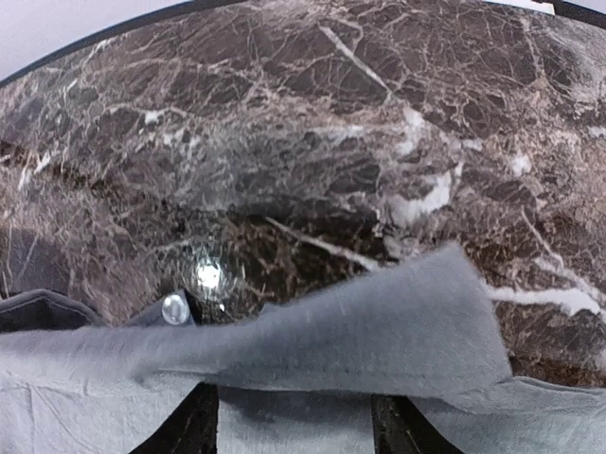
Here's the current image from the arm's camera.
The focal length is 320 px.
Say whether the spot at [439, 41] sits closer to the lens than the spot at [160, 85] does. Return a boolean.
True
Where along the depth axis is the spot at [354, 399], counting from the camera?
Approximately 0.099 metres.
Can you measure the spot at [439, 41] to the spot at [354, 399]?
Approximately 0.143 metres.
Tell me the distance from the viewpoint to the spot at [207, 319].
Approximately 0.118 metres.
Depth of the spot at [229, 129] from the viewer?
Approximately 0.128 metres.
Find the distance between the spot at [76, 423] and the camera.
Approximately 0.122 metres.
